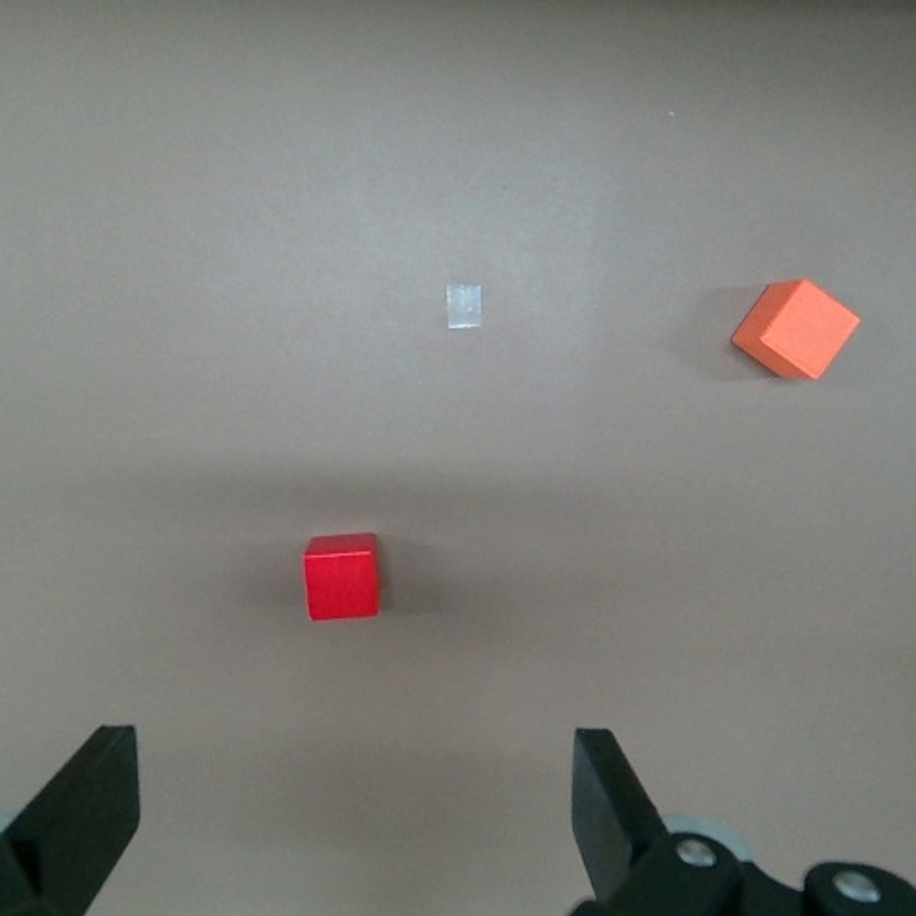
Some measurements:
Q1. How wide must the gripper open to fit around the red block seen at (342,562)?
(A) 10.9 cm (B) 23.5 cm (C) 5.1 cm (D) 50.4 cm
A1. C

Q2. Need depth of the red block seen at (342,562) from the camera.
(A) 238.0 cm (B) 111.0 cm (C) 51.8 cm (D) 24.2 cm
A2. C

